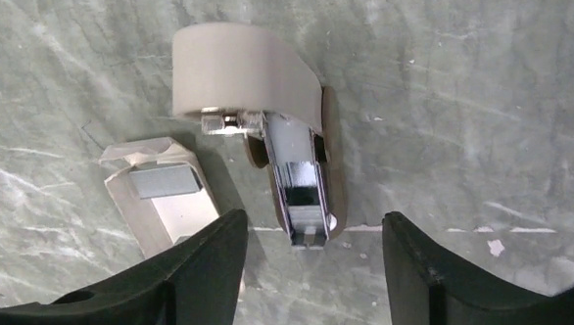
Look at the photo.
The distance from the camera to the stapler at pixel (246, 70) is 7.6 centimeters.
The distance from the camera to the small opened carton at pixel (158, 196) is 17.5 centimeters.
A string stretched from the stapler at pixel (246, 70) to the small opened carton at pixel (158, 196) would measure 11.2 centimeters.
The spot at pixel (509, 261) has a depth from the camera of 16.6 centimeters.
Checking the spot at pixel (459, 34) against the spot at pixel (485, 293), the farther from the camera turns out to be the spot at pixel (459, 34).
